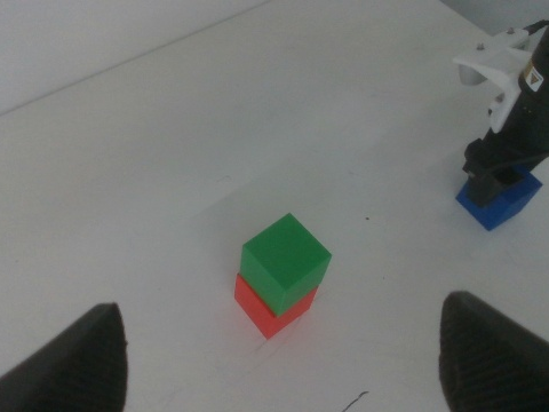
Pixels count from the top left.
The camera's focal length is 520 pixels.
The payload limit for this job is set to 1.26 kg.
**Question:** the depth at point (373, 163)? A rough figure will do. Tell me briefly.
**Answer:** Estimated at 0.61 m.

**Question:** Which is nearer to the camera, would you say: point (48, 195) or point (547, 358)? Tell me briefly.
**Answer:** Point (547, 358).

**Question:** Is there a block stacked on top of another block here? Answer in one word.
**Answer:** Yes

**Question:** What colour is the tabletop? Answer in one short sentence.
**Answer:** The tabletop is a pale grey or off-white.

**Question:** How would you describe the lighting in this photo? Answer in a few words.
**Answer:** Rather dim and soft

**Question:** If I'm looking through this camera, how far away is the blue cube at (499, 200)? A rough figure will do. Answer in a sentence.
**Answer:** It's about 0.52 m away.

**Question:** How far away from the viewer does point (247, 39) sit? A rough figure will do. Tell me briefly.
**Answer:** Roughly 0.73 m.

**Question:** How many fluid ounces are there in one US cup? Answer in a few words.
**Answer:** 8 US fluid ounces

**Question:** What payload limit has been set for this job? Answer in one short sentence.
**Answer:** The payload limit is 1.26 kg.

